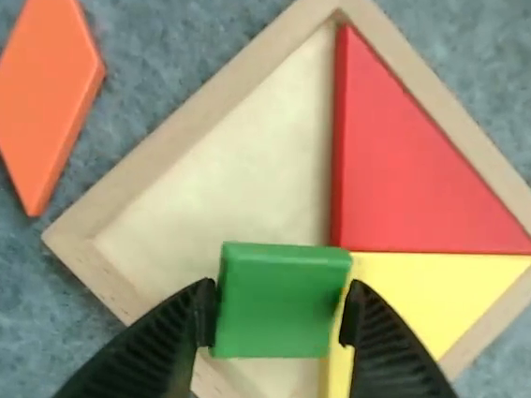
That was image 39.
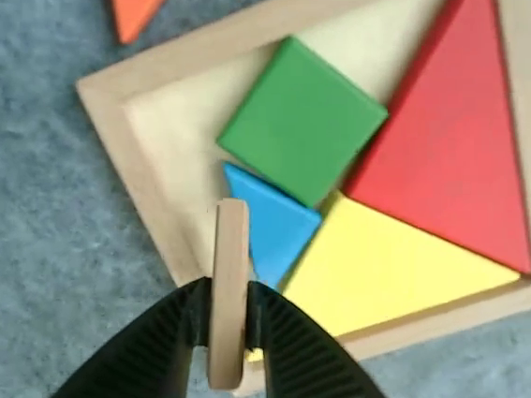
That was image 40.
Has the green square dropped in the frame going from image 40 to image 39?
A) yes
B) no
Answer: A
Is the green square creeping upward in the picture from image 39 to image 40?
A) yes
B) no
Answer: A
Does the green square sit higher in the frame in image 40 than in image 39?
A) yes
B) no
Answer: A
